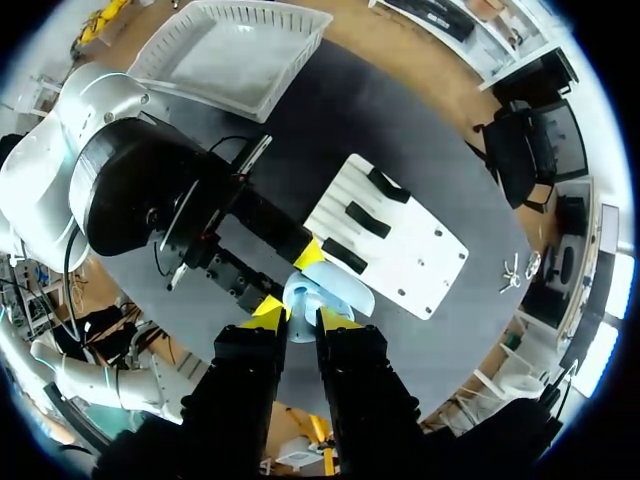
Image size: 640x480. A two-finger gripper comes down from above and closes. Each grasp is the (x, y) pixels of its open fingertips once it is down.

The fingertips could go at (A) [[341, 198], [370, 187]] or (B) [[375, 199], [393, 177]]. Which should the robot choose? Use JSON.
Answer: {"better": "B", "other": "finger_hits_object"}

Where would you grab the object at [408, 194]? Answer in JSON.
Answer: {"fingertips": [[377, 198], [391, 176]]}

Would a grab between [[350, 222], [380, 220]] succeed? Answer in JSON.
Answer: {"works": false, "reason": "finger_hits_object"}

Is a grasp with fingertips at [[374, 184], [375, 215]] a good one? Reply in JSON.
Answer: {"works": false, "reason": "misses"}

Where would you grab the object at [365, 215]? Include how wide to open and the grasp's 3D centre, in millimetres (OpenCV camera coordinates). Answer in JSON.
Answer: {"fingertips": [[355, 231], [371, 207]], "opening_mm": 42, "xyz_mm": [82, -20, 305]}

